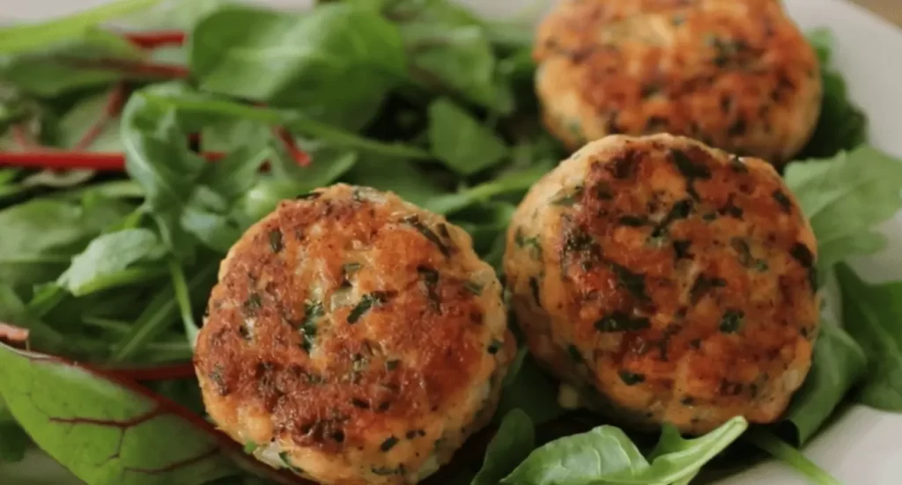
1. What's the 3D distance the golden brown salmon cake at <354, 339> to the point at <771, 404> (centimetres)?
Best guess: 8.8 cm.
2. please estimate depth for the golden brown salmon cake at <354, 339>
Give it in centimetres.
26.1 cm from the camera.
3. Straight-line distance, the point at <279, 223> to the point at <432, 291> (centimetres)?
The distance is about 3.8 cm.
4. What is the distance between the camera and the point at <279, 223> (centimetres)?
About 27.8 cm.
5. What depth would a depth sensor at the camera report for the point at <432, 291> (centimetres)?
26.4 cm.
6. what is distance of the point at <771, 404> to the camera
Give it in centimetres.
About 27.3 cm from the camera.
7. Depth to the point at <296, 361>, please. Give it in centimetres.
26.4 cm from the camera.
